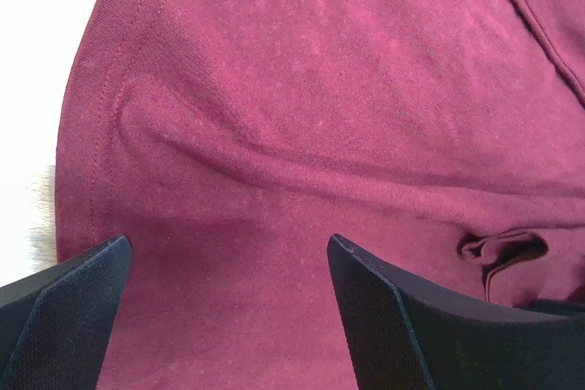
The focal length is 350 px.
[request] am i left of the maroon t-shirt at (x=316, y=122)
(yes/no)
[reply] Yes.
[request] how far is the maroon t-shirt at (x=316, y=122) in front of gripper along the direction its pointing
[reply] Approximately 0.065 metres.
